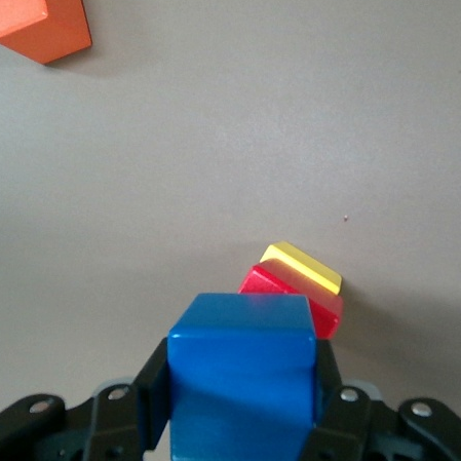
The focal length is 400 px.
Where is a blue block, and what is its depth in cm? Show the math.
Pixel: (241, 350)
Endpoints: (170, 377), (313, 377)
Span in pixels = 313 - 170 = 143 px
Actual span ≈ 4.7 cm
Depth = focal length · actual span / span in pixels = 400 · 4.7 / 143 = 13.1 cm
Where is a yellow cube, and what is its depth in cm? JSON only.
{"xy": [282, 251], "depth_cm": 24.6}
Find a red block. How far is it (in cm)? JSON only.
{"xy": [270, 276], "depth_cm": 19.4}
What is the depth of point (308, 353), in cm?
12.6
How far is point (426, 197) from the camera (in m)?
0.271
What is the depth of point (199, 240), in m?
0.302
